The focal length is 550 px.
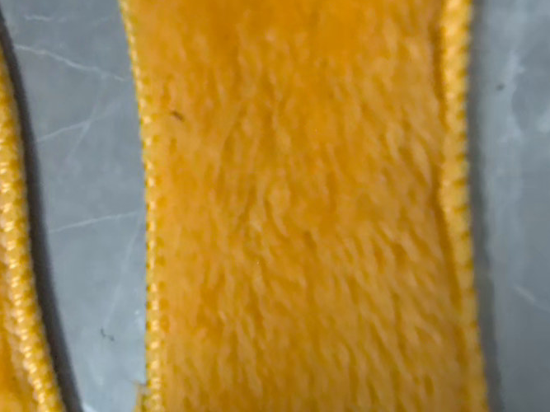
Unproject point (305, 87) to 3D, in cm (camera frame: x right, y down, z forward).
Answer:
(0.4, -1.8, 9.3)

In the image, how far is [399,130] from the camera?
9.1cm

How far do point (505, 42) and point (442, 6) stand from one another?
12 millimetres

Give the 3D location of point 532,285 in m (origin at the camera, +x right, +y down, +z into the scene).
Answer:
(0.039, 0.012, 0.092)

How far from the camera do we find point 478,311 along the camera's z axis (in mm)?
94

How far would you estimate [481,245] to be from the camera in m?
0.09

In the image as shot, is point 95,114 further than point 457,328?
Yes

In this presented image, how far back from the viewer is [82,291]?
0.11m

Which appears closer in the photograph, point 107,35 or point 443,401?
point 443,401

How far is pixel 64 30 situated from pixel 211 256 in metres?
0.06

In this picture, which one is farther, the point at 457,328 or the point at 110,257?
the point at 110,257

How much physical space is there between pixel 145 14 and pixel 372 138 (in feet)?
0.15

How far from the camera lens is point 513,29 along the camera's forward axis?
9.3 centimetres

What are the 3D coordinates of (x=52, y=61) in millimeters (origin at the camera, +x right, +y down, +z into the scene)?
(-48, -29, 115)

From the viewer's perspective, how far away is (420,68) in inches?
3.55

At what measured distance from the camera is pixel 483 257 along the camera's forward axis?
0.308 ft

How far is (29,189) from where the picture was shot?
116 millimetres

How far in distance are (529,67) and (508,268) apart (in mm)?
29

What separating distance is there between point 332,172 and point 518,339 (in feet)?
0.12

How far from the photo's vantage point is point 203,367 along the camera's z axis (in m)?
0.10

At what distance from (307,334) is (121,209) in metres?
0.04
